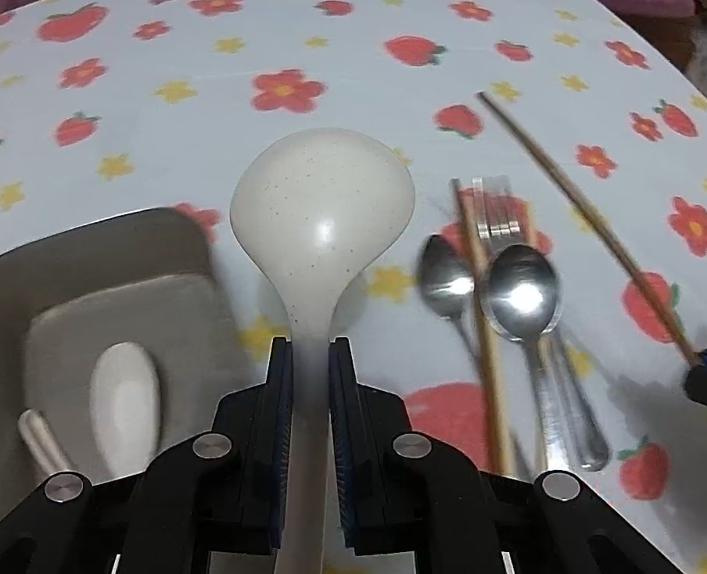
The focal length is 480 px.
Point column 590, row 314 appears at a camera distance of 25.7 cm.
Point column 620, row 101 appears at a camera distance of 37.2 cm.
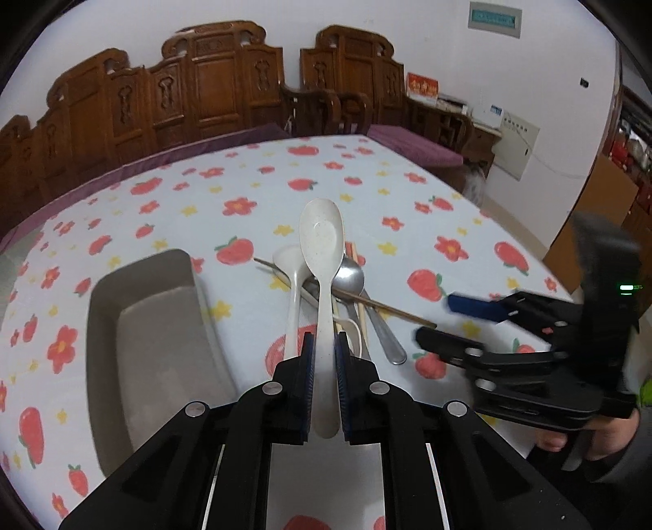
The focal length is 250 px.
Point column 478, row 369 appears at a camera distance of 11.8 cm.
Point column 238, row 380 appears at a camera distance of 19.4 cm.
